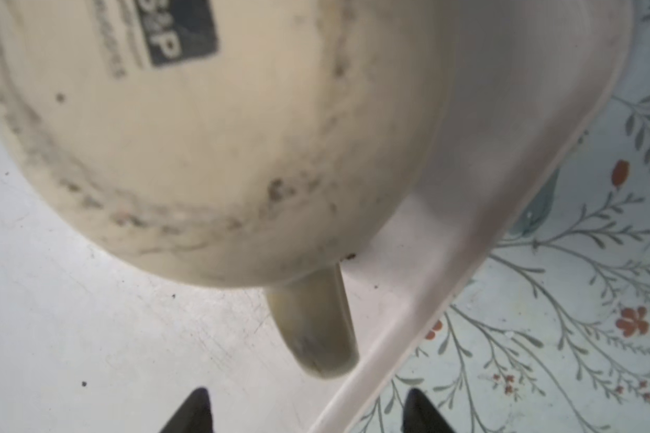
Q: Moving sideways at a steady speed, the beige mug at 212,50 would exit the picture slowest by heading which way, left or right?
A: right
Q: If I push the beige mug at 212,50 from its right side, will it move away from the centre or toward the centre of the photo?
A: away from the centre
